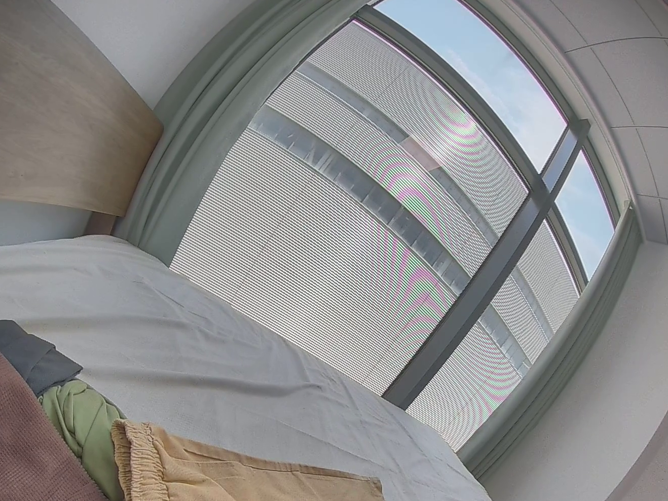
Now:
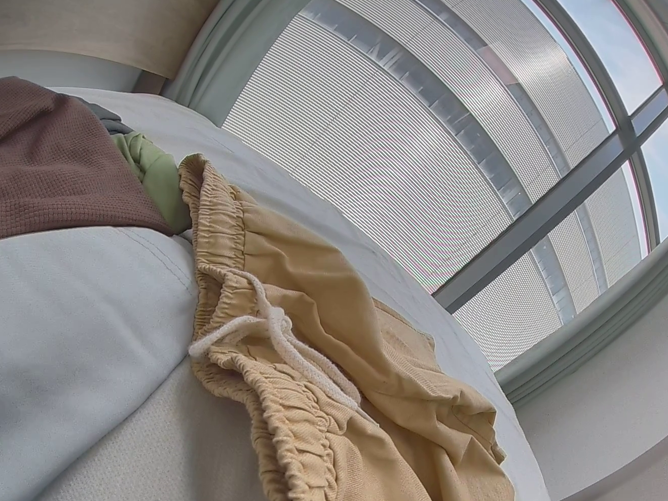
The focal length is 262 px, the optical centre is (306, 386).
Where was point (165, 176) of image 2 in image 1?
[101, 450]
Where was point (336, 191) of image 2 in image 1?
[284, 310]
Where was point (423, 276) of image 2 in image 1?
[378, 372]
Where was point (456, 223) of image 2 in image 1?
[400, 318]
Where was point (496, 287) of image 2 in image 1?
[448, 367]
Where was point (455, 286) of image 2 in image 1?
[413, 371]
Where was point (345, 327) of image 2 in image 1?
out of view
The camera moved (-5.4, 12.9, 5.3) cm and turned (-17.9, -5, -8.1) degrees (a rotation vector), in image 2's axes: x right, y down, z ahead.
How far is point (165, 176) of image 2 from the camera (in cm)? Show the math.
In image 1: (101, 450)
Lens distortion: too large to triangulate
Depth by eye ~ 15.0 cm
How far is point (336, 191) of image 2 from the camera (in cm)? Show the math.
In image 1: (284, 310)
Lens distortion: too large to triangulate
Depth by eye ~ 91.0 cm
